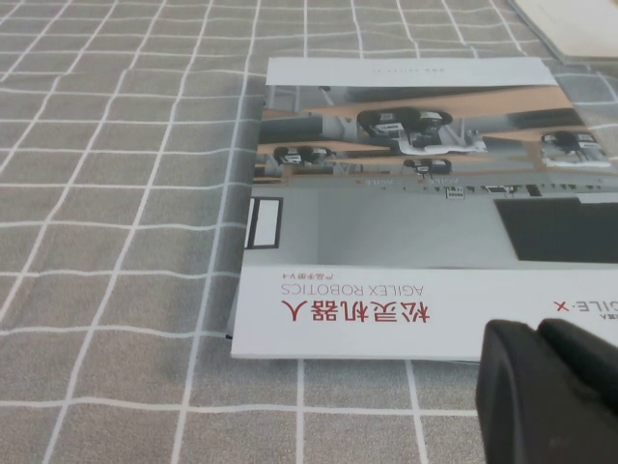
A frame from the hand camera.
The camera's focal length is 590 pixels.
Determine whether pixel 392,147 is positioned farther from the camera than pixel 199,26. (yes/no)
No
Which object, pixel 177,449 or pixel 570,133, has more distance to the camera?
pixel 570,133
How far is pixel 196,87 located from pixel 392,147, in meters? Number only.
0.185
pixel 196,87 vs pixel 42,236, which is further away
pixel 196,87
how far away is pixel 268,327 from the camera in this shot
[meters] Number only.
0.258
